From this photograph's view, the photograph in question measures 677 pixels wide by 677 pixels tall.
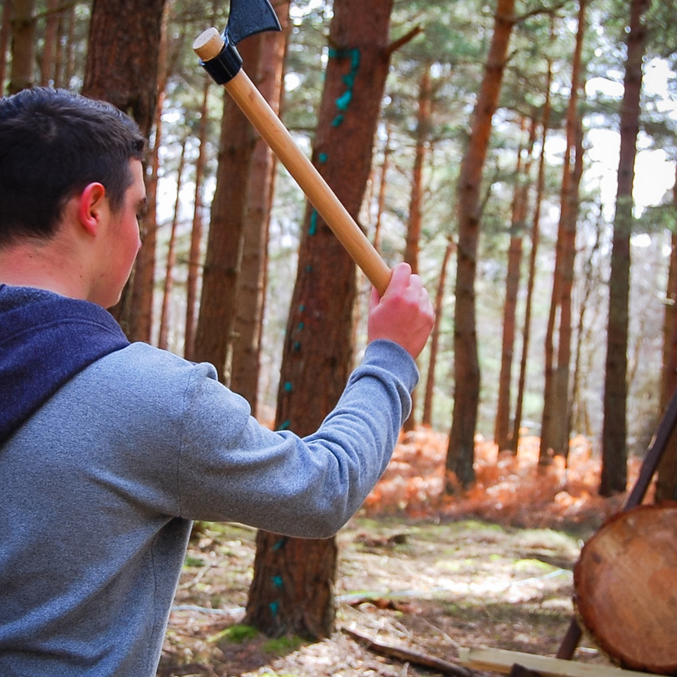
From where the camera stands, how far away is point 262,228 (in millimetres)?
10159

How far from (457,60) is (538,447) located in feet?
32.6

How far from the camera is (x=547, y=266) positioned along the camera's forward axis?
147 ft

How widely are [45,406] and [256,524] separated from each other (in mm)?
370

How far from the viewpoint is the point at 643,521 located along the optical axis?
428 cm

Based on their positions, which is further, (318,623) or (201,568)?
(201,568)

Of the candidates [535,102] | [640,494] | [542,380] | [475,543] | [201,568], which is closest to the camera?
[640,494]

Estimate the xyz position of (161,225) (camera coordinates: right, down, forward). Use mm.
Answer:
(-3216, -2051, 15654)

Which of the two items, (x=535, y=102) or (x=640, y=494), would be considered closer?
(x=640, y=494)

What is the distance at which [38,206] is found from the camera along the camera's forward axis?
1.36 m

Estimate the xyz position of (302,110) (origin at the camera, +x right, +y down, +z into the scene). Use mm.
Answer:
(-773, -4965, 18737)

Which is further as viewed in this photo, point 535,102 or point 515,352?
point 515,352

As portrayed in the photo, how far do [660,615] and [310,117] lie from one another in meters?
14.9

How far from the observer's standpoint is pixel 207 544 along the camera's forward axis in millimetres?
7806

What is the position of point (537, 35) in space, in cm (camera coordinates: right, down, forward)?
(384, -584, 1665)

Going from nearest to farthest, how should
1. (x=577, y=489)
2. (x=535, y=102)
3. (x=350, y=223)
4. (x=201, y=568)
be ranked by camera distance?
(x=350, y=223), (x=201, y=568), (x=577, y=489), (x=535, y=102)

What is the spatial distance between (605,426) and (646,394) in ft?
49.0

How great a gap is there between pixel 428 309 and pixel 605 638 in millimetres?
3039

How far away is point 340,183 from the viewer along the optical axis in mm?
5285

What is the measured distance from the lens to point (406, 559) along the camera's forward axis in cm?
884

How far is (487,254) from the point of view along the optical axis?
78.0 feet

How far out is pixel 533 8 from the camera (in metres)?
15.4

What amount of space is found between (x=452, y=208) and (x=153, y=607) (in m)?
20.3
